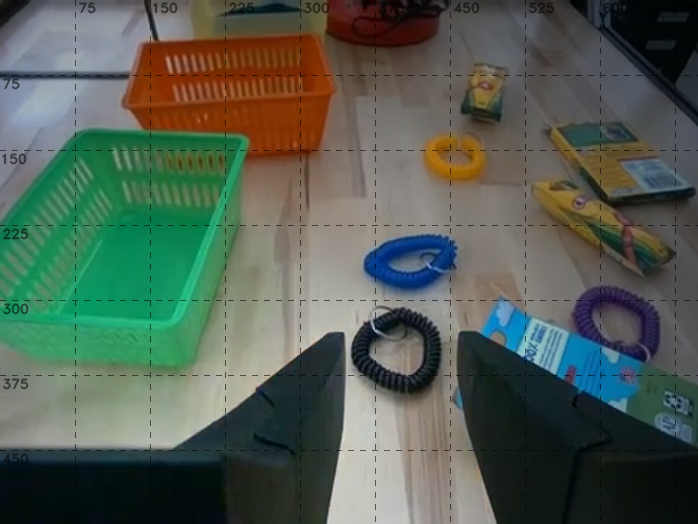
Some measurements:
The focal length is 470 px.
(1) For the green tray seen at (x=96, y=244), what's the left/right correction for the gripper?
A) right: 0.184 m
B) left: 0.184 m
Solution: B
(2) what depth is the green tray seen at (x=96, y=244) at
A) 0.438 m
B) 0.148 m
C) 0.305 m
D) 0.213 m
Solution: C
